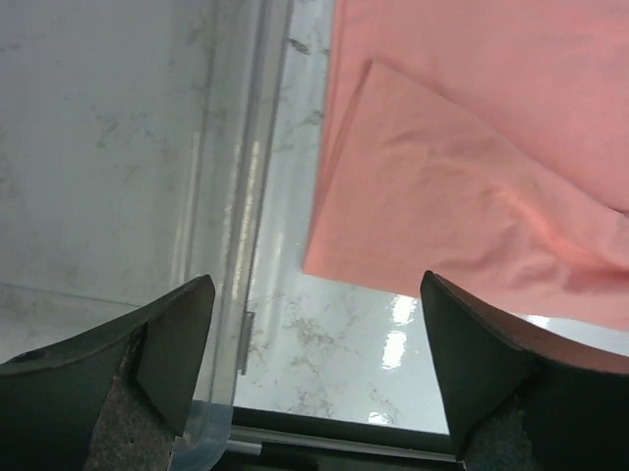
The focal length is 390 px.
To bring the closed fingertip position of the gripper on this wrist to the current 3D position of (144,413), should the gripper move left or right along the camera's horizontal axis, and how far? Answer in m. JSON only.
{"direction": "left", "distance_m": 0.040}

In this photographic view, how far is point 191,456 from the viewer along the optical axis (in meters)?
0.320

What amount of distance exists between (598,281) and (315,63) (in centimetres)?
26.7

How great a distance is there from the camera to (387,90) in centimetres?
26.3

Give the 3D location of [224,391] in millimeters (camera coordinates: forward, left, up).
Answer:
(314, 78, -126)

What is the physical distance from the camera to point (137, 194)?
0.277 metres

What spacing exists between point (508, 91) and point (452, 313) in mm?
214

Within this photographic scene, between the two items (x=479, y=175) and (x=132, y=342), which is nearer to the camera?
(x=132, y=342)

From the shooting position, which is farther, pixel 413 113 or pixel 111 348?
pixel 413 113

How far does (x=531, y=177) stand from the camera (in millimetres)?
276

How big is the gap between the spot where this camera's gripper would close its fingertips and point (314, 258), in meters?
0.139

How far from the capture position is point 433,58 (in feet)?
0.849

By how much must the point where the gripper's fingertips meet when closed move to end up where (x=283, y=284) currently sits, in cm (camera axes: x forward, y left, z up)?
(14.4, 2.6, -1.7)

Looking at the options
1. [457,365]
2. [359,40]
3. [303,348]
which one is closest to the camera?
[457,365]

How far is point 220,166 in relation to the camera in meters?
0.274

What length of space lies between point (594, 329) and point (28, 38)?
0.465m

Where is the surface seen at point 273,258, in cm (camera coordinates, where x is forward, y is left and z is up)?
(28.9, 3.5, -1.6)

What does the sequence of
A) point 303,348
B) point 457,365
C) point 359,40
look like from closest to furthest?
point 457,365 < point 359,40 < point 303,348

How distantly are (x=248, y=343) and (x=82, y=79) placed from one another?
224 mm

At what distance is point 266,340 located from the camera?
0.998ft

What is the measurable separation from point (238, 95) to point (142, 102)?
2.60 inches

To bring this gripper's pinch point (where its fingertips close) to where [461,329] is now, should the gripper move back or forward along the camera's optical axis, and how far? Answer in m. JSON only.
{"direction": "back", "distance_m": 0.042}

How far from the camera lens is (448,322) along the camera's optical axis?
0.390 feet

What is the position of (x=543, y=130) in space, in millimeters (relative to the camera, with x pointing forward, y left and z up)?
(269, -158, 76)

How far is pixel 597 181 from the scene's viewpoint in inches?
10.90

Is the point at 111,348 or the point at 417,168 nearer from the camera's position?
the point at 111,348
